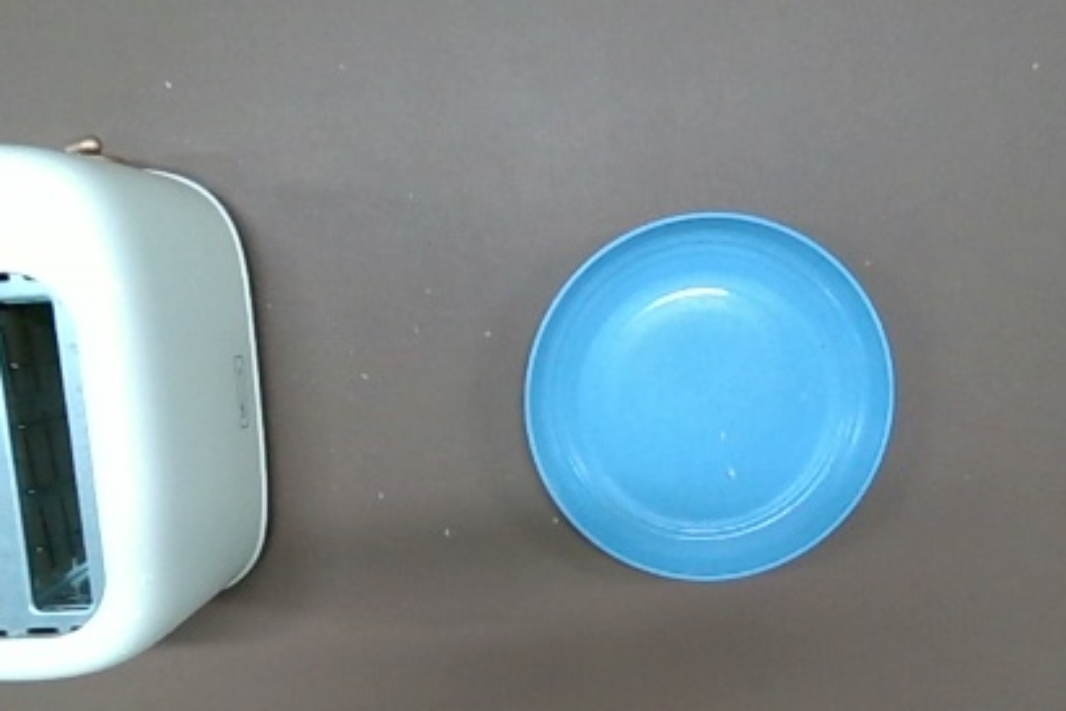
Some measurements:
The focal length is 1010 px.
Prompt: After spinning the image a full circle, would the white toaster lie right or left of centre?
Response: Left

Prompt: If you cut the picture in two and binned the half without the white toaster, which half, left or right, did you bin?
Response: Right

